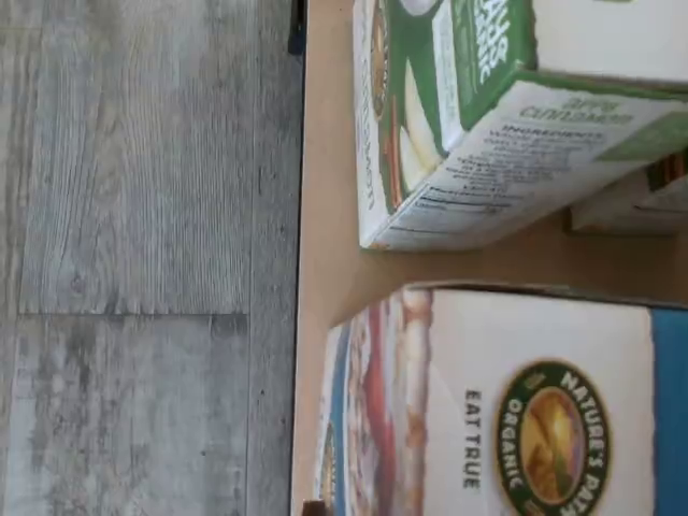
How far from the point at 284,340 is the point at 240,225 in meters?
0.076

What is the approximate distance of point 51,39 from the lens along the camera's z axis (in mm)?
408

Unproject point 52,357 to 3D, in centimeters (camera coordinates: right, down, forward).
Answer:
(-17.4, 5.1, 37.7)

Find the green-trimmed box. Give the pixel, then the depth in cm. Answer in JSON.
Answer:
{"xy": [462, 119], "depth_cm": 15.9}

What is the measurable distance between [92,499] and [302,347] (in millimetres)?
159

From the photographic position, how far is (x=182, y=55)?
16.37 inches

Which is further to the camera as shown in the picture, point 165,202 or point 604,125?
point 165,202

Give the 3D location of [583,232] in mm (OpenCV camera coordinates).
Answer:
(119, -19, 338)

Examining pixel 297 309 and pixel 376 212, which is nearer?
pixel 376 212

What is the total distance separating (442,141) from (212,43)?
0.952ft

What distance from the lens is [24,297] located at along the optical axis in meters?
0.381

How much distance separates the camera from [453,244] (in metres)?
0.306

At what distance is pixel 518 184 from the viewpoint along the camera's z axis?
0.199m

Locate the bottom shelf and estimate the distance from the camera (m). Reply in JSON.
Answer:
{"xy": [325, 263], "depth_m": 0.324}

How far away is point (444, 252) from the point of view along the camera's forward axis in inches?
12.86

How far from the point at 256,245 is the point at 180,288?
0.053m

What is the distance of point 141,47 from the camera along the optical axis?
0.413m

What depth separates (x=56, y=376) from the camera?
37.5 centimetres

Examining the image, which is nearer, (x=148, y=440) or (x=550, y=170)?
(x=550, y=170)
